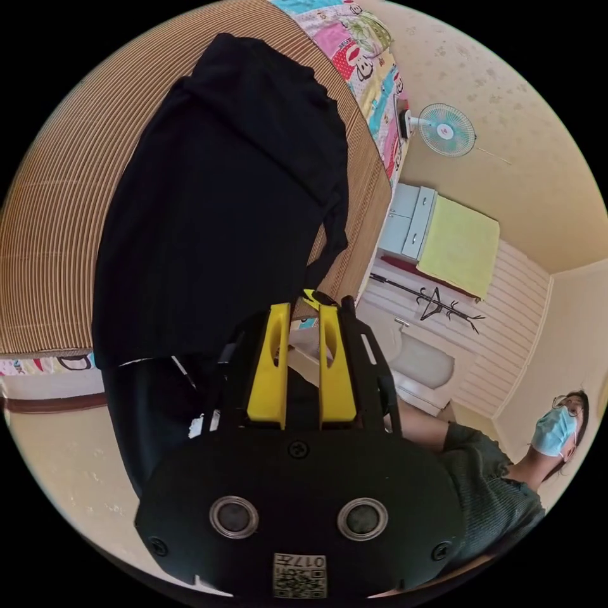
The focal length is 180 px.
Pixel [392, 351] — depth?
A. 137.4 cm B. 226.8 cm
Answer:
B.
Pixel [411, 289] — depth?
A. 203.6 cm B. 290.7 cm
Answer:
A.
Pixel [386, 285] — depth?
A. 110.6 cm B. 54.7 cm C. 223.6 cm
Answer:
C.
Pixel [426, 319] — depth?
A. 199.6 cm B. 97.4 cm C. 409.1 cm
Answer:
A.
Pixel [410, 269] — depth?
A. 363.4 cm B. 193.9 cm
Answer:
B.
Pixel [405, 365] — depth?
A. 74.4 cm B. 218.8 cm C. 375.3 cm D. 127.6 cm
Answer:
B.
